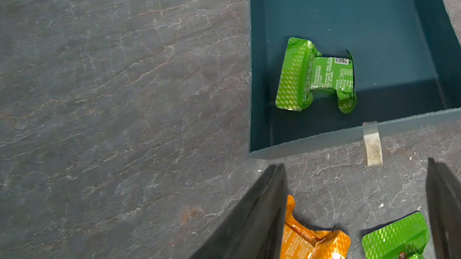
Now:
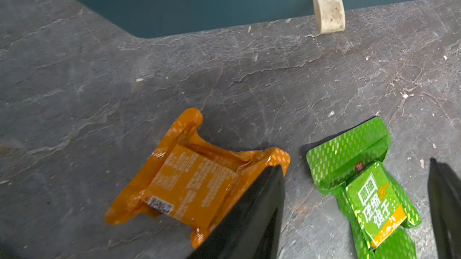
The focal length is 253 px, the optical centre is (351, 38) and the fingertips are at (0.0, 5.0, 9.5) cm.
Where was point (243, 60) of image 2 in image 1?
[320, 158]
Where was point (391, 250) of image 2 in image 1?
out of view
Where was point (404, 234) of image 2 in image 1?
out of view
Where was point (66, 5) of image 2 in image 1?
[225, 119]
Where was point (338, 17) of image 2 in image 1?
[377, 157]
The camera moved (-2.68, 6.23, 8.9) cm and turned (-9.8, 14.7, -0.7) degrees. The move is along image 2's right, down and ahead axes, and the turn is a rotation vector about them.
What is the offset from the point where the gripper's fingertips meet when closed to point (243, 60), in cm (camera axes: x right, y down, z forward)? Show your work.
Same point in image 1: (320, 158)
Lens distortion: small, but non-square pixels can throw off triangulation
Estimated depth ~ 20.3 cm
Right of the camera ~ -8.7 cm
Down from the camera ~ 1.6 cm
From the fingertips = (right, down, depth) - fingertips = (-8.7, 1.6, 20.3) - (0.0, 5.0, 9.5) = (-8.7, -3.4, 10.8) cm
Would closing now pinch that exact spot? no
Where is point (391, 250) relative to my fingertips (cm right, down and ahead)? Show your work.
Same point in image 1: out of view, so can't triangulate
Estimated depth ~ 18.0 cm
Right of the camera ~ 2.8 cm
Down from the camera ~ 14.2 cm
From the fingertips = (right, down, depth) - fingertips = (2.8, 14.2, 18.0) - (0.0, 5.0, 9.5) = (2.8, 9.2, 8.5) cm
Would closing now pinch that exact spot? no
